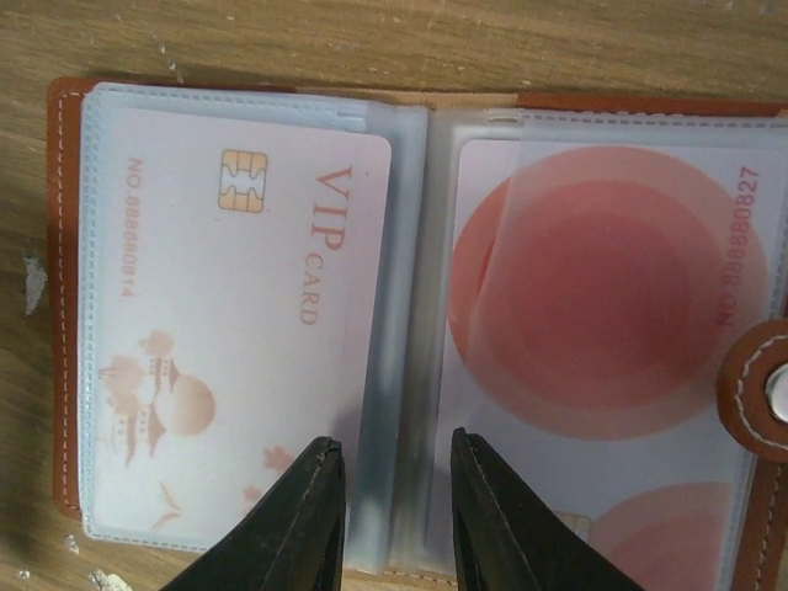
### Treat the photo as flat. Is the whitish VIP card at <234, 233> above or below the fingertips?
above

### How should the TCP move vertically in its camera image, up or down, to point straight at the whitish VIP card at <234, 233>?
up

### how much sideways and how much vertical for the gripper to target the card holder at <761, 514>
right 6.9 cm; down 0.5 cm

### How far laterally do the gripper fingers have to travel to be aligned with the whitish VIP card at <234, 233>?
left 3.2 cm

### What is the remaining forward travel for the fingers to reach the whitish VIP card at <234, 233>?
1.7 cm

